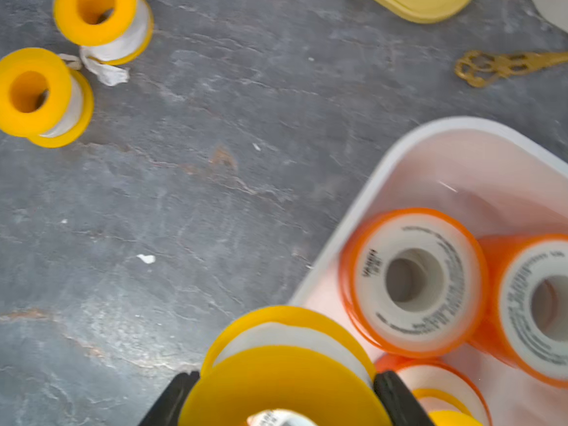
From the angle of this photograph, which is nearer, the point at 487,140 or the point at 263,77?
the point at 487,140

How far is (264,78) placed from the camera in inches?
9.26

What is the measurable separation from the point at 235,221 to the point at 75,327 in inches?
5.03

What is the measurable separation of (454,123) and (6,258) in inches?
11.73

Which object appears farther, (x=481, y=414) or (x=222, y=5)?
(x=222, y=5)

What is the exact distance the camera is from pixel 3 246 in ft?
0.766

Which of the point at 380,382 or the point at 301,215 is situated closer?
the point at 380,382

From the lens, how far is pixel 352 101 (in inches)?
9.12

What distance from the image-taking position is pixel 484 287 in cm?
16.6

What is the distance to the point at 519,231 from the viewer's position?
0.200 m

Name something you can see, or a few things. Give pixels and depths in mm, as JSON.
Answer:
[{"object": "yellow spool", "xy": [283, 396], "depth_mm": 76}, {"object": "loose spools", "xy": [30, 92], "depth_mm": 231}]

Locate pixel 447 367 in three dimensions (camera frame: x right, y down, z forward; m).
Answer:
(0.091, 0.080, 0.185)

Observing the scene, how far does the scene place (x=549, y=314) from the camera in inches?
6.91

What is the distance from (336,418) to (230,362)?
0.089 feet

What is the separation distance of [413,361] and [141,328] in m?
0.174

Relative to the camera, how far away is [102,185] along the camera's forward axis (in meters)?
0.234

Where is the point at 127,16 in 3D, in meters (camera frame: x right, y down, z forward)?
(-0.105, -0.123, 0.217)

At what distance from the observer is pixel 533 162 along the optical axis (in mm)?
162
